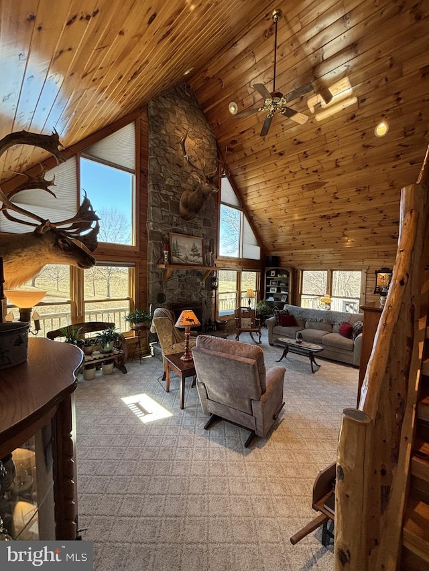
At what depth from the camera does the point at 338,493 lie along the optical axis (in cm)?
100

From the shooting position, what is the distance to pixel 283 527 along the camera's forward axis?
1679 millimetres

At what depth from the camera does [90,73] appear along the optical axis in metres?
2.34

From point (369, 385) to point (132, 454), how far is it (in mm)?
2254

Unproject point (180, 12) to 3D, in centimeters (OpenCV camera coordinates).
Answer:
(-36, -288, 254)

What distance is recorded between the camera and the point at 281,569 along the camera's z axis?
1444mm

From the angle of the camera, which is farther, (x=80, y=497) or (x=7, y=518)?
(x=80, y=497)

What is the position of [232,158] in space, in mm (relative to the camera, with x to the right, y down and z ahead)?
(492, -3384, 6422)

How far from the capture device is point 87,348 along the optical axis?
3.88 meters

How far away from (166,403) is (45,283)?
278 centimetres

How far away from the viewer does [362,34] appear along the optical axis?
3.53 metres

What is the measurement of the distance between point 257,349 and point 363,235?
17.3ft

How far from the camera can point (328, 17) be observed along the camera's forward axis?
11.4ft

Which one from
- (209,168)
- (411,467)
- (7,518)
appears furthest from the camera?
(209,168)

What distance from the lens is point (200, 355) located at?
2.48 metres

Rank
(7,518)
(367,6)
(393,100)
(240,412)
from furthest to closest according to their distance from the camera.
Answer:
(393,100), (367,6), (240,412), (7,518)

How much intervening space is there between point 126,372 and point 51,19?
13.8 feet

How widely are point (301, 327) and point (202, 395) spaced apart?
4044mm

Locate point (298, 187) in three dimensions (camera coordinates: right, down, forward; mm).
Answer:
(2070, -2424, 5914)

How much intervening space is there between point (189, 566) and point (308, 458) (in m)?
1.38

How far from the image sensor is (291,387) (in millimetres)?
3816

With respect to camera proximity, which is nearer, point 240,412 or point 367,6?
point 240,412
